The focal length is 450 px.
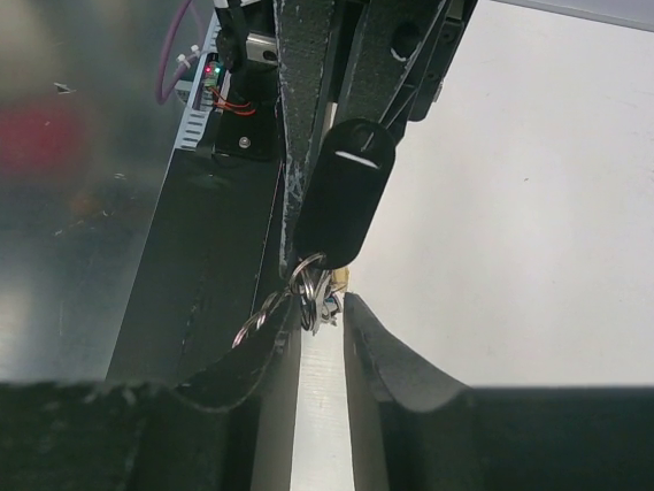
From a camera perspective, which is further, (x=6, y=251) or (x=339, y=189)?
(x=6, y=251)

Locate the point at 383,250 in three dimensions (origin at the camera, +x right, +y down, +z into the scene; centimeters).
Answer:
(6.5, 0.5, 51.9)

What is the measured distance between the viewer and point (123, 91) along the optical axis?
554 millimetres

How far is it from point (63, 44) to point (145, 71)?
0.11 metres

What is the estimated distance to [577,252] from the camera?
54.3cm

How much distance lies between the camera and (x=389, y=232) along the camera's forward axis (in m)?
0.53

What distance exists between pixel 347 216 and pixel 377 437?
0.08 meters

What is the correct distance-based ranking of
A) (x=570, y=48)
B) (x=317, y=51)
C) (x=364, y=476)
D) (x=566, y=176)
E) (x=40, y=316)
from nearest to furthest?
(x=364, y=476) < (x=317, y=51) < (x=40, y=316) < (x=566, y=176) < (x=570, y=48)

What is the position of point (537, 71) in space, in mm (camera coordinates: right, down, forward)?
(298, -246, 635)

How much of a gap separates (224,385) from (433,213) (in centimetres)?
49.2

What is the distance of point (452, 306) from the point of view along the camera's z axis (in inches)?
19.84

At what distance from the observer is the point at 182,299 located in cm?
47.2

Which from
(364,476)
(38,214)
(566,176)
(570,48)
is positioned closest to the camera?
(364,476)

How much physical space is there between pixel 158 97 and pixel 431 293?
40.9 cm

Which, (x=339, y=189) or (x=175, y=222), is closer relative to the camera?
(x=339, y=189)

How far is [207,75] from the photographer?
0.58 meters

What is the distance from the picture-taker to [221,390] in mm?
74

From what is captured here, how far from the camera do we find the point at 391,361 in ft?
0.30

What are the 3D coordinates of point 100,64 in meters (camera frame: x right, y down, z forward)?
(-0.286, -0.228, 0.563)

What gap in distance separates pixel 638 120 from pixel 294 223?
673 millimetres

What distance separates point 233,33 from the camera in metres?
0.45

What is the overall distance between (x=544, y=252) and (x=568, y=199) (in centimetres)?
8.5
